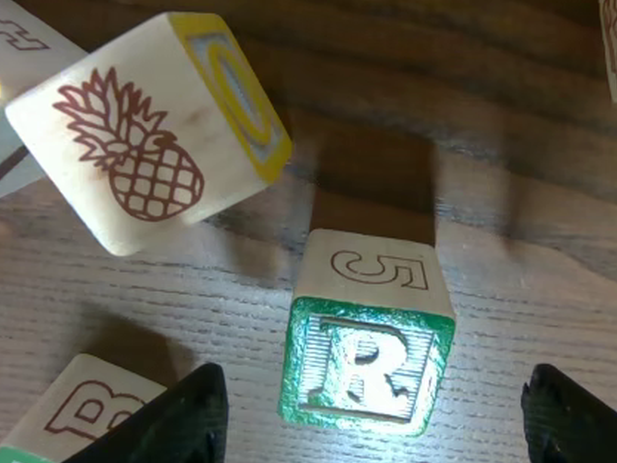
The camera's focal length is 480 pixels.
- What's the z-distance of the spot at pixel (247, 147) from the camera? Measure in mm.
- around 77 millimetres
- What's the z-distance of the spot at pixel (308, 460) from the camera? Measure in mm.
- around 142 millimetres
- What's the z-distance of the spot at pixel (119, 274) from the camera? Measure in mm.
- around 123 millimetres
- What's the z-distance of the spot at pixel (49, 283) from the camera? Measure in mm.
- around 126 millimetres
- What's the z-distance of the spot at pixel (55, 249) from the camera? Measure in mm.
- around 122 millimetres
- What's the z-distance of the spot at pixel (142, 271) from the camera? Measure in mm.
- around 122 millimetres
